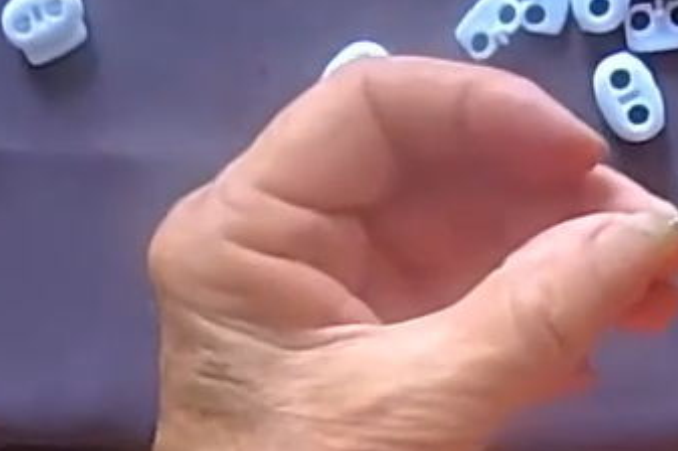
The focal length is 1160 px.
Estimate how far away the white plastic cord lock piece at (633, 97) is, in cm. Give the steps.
Edge pixels: (607, 56), (648, 141)
Physical size ≈ 2.4 cm
Size in the image = √((648 - 607)² + (141 - 56)²) = 94 px
Distance = focal length · physical size / size in the image = 1160 · 2.4 / 94 = 29.6 cm
